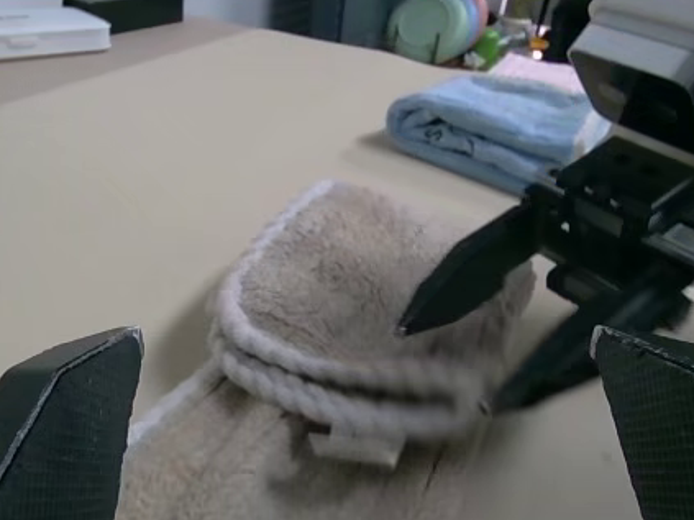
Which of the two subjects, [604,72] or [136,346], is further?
[604,72]

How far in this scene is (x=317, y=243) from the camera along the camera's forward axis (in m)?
0.284

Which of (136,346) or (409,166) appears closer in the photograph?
(136,346)

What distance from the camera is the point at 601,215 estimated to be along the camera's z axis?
0.730 feet

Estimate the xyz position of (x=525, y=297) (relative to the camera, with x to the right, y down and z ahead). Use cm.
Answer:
(7.9, 1.7, 29.3)

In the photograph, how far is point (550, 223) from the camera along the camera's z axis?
24.1 cm

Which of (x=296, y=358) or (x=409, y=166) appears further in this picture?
(x=409, y=166)

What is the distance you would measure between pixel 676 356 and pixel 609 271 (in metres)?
0.159

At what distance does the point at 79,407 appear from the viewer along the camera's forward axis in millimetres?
76

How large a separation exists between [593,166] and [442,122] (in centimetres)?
28.1

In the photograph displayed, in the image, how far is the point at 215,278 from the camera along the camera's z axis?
0.302 metres

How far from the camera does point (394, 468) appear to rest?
0.690ft

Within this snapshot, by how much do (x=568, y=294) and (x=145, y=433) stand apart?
0.530 feet

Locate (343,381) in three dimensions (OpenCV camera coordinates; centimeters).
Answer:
(-0.1, 4.2, 21.8)

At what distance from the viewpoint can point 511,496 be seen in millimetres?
212

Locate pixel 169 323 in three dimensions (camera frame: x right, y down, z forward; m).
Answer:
(-0.074, 0.027, 0.264)

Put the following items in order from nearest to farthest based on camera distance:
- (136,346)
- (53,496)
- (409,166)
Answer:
(53,496) < (136,346) < (409,166)

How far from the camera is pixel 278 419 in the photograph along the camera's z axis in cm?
21.8

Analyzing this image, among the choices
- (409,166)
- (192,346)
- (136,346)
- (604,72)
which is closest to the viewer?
(136,346)

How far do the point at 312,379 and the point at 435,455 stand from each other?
5.0 centimetres

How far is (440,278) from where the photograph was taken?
0.227m

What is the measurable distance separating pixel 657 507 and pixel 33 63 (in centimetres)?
66.3

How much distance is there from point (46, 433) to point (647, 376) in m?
0.076
